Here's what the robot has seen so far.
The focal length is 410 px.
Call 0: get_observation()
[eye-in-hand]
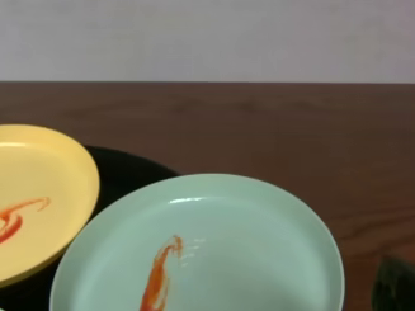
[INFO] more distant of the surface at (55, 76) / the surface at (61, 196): the surface at (55, 76)
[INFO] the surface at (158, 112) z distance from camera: 52.9cm
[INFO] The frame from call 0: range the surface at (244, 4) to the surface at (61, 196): 36.0cm
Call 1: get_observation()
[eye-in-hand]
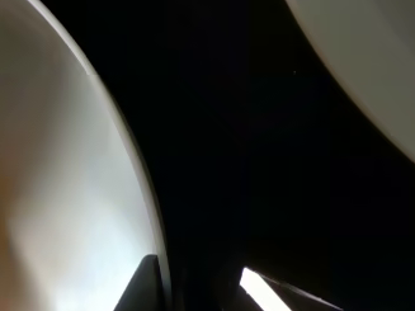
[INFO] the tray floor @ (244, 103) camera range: 9.8cm
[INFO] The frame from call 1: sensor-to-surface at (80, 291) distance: 10.9cm
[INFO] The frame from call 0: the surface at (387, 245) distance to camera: 35.3cm
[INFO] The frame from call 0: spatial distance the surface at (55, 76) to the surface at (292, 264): 44.9cm
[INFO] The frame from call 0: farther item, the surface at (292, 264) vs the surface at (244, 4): the surface at (244, 4)
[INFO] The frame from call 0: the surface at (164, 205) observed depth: 33.6cm
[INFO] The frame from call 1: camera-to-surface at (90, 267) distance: 10.8cm
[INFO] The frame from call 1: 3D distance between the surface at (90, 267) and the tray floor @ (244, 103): 5.9cm
